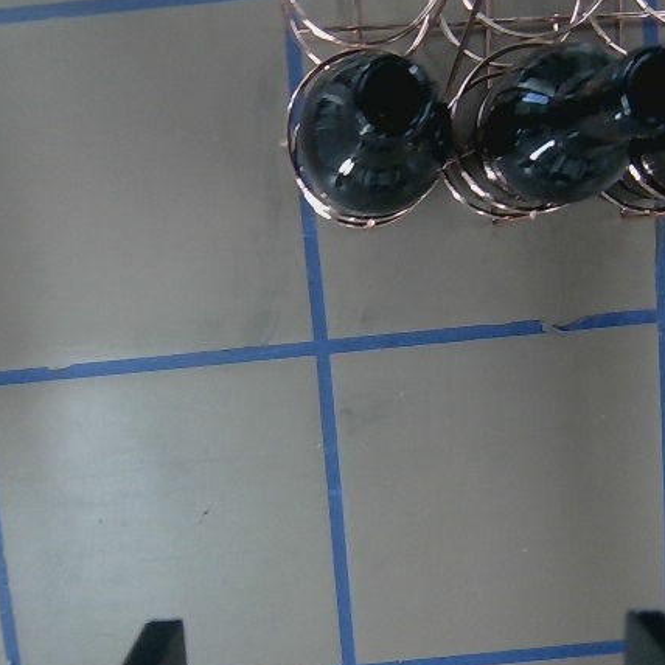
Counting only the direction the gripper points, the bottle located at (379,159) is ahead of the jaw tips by 6.2 in.
